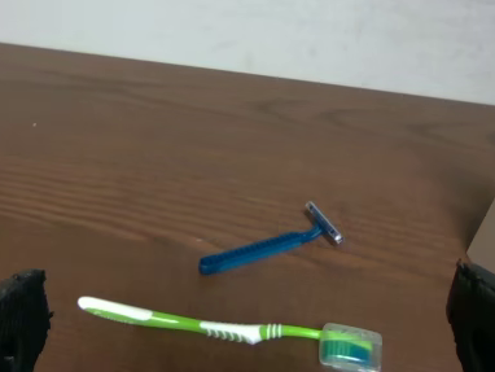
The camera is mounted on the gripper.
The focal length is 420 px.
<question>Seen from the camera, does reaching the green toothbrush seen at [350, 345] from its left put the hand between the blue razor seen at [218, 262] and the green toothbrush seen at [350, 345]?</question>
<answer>yes</answer>
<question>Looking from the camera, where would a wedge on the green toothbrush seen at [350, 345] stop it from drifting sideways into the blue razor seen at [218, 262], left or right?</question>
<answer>left</answer>
